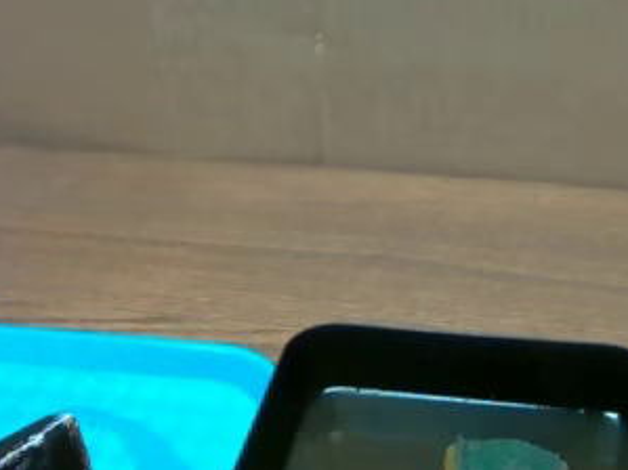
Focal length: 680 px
Operator: i need the depth for point (246, 97)
A. 0.645 m
B. 1.190 m
C. 2.194 m
Robot: A
Operator: i need the depth for point (267, 87)
A. 0.141 m
B. 0.300 m
C. 0.067 m
D. 0.635 m
Robot: D
Operator: i need the depth for point (379, 286)
A. 0.467 m
B. 0.214 m
C. 0.316 m
Robot: A
Operator: i need the depth for point (440, 93)
A. 0.356 m
B. 1.647 m
C. 0.593 m
D. 0.988 m
Robot: C
Operator: i need the depth for point (137, 212)
A. 4.087 m
B. 0.585 m
C. 1.118 m
D. 2.138 m
Robot: B
Operator: i need the depth for point (219, 462)
A. 0.334 m
B. 0.163 m
Robot: A
Operator: Camera distance of point (154, 5)?
A. 0.186 m
B. 0.623 m
C. 1.138 m
D. 0.341 m
Robot: B
Operator: I'd like to know the distance between point (219, 462) and point (246, 97).
A. 0.261 m
B. 0.391 m
Robot: B
